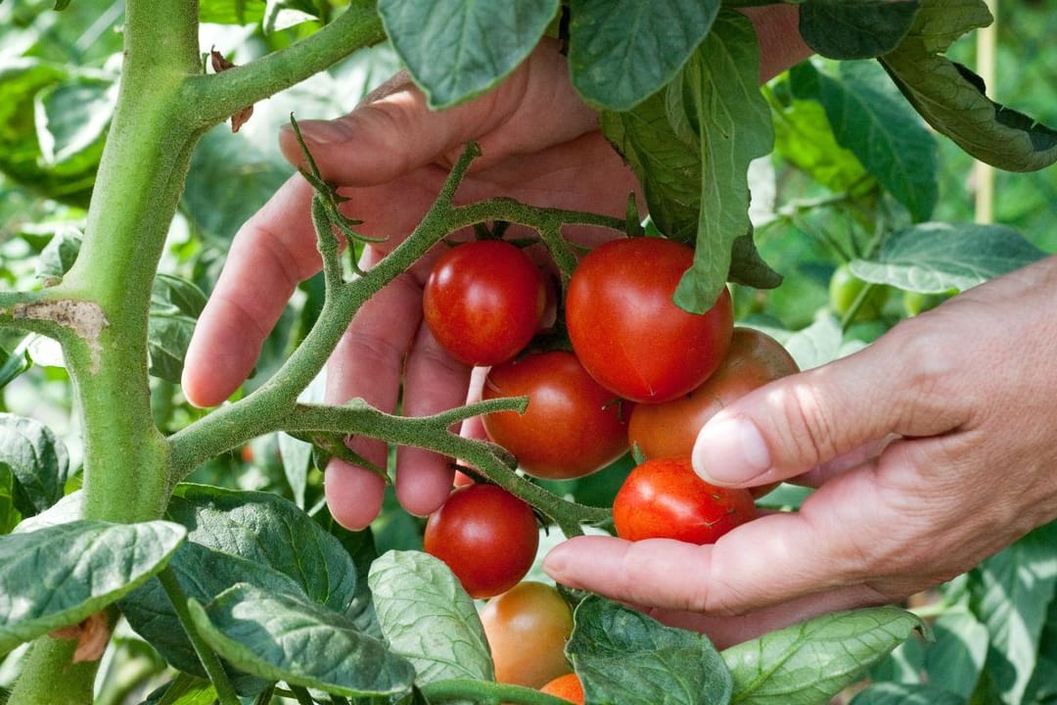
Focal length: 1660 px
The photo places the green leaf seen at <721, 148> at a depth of 31.7 cm.
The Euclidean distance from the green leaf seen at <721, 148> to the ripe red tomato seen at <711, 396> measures 8.8 cm.
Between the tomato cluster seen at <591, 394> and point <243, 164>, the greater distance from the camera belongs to point <243, 164>.
